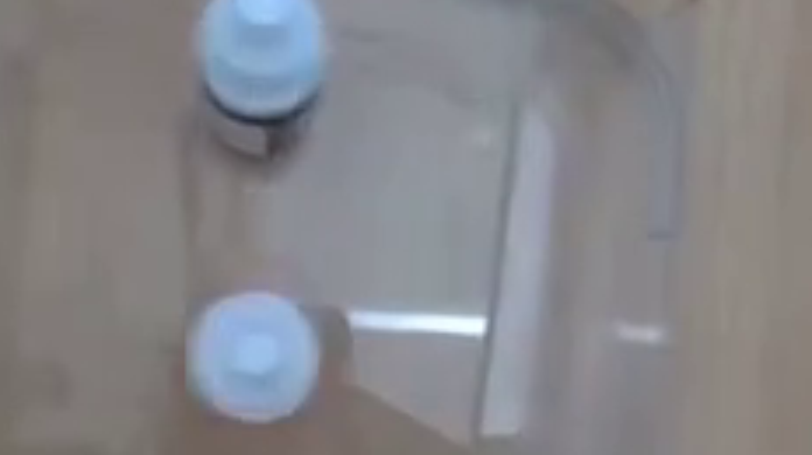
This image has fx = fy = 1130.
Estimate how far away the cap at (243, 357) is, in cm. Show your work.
Physical span ≈ 1.8 cm
Edge pixels: (187, 357), (320, 357)
Apparent span = 320 − 187 = 133 px
Depth = focal length × physical span ÷ apparent span = 1130 × 1.8 ÷ 133 = 15.3 cm
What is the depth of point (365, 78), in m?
0.19
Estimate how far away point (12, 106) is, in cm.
18.5
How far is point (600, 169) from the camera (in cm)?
18.9
